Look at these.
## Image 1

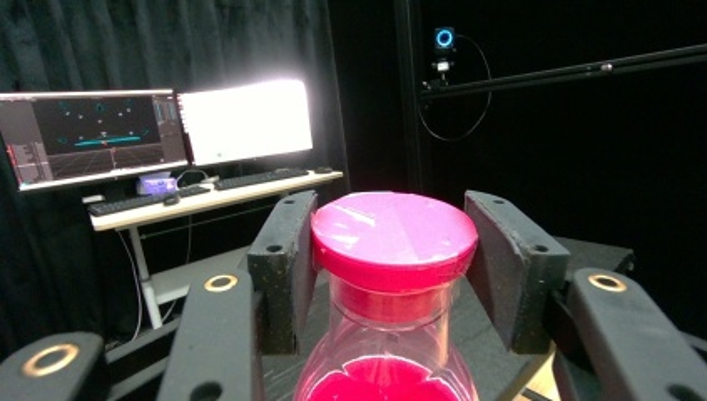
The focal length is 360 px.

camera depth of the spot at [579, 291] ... 6.6 cm
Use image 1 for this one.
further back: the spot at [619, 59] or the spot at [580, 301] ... the spot at [619, 59]
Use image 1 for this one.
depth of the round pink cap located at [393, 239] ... 8.2 cm
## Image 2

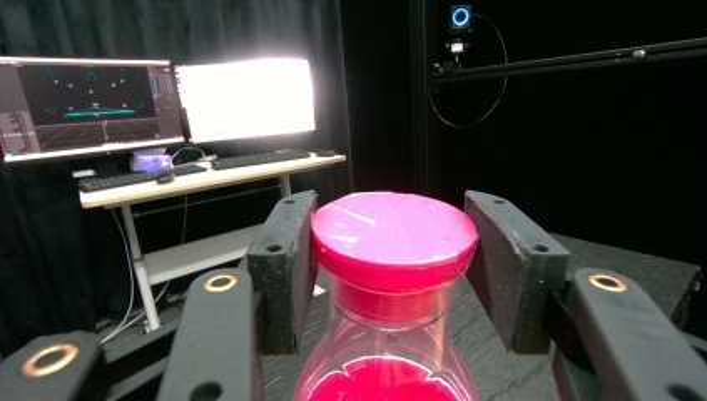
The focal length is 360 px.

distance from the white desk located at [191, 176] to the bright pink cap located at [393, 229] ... 151.8 cm
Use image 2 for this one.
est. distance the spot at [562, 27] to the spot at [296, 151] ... 121.2 cm
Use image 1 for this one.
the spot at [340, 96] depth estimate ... 134.7 cm
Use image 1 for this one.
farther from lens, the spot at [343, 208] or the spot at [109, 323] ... the spot at [109, 323]
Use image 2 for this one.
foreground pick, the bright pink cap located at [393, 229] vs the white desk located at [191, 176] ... the bright pink cap
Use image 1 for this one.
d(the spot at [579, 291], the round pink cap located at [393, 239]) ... 3.7 cm
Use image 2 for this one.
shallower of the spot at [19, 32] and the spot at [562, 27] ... the spot at [562, 27]
